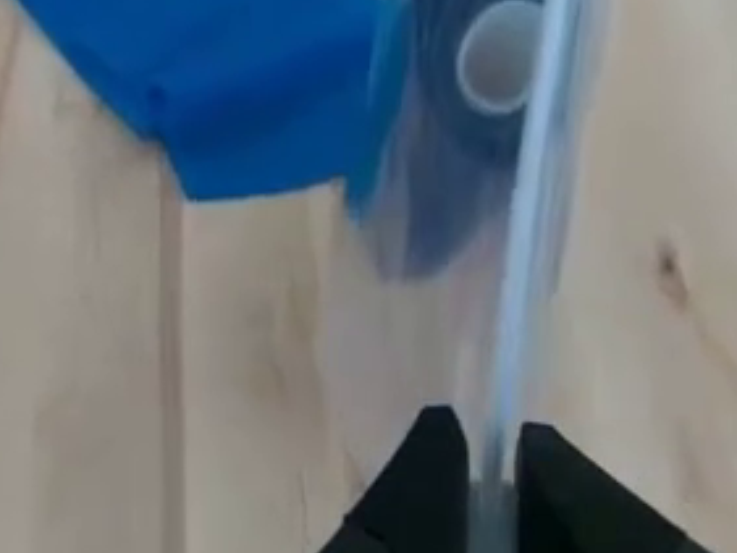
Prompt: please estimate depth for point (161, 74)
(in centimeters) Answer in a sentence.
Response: The range from the camera to point (161, 74) is 29.5 centimeters.

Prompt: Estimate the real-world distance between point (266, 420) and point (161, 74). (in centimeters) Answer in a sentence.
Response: The 3D distance between point (266, 420) and point (161, 74) comes to 12.4 centimeters.

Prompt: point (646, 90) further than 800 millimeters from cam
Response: nope

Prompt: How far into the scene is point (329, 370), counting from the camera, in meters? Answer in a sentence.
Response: From the viewpoint of this photo, point (329, 370) is 0.273 meters away.

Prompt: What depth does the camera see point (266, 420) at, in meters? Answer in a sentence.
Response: Along the camera's viewing axis, point (266, 420) is 0.264 meters out.

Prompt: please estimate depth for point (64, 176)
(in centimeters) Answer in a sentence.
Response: The distance between the lens and point (64, 176) is 29.2 centimeters.

